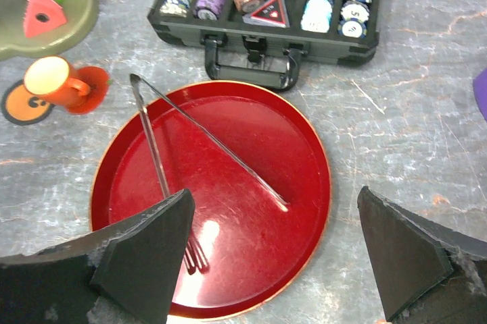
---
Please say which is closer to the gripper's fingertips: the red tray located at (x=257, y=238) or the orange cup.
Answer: The red tray
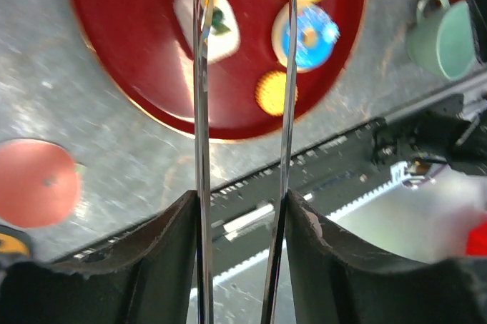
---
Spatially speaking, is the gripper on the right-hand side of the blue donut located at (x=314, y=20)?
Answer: No
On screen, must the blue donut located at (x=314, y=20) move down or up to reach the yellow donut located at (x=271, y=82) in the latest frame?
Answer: Down
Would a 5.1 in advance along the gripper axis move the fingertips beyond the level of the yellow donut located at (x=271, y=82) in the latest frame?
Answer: No
